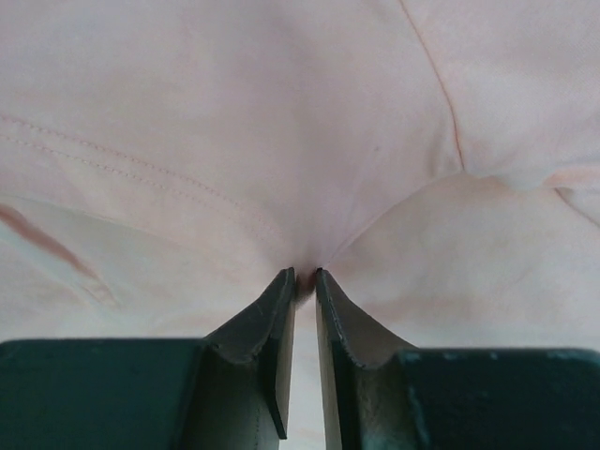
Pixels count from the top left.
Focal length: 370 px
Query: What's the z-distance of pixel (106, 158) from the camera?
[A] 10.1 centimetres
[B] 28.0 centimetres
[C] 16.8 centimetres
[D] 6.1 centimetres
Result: [C]
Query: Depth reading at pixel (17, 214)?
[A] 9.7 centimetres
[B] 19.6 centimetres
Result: [B]
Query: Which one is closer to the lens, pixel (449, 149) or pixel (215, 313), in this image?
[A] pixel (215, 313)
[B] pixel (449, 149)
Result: [B]
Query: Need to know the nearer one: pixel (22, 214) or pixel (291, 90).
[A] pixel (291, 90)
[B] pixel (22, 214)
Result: [A]
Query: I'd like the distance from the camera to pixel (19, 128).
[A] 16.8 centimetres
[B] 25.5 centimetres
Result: [A]
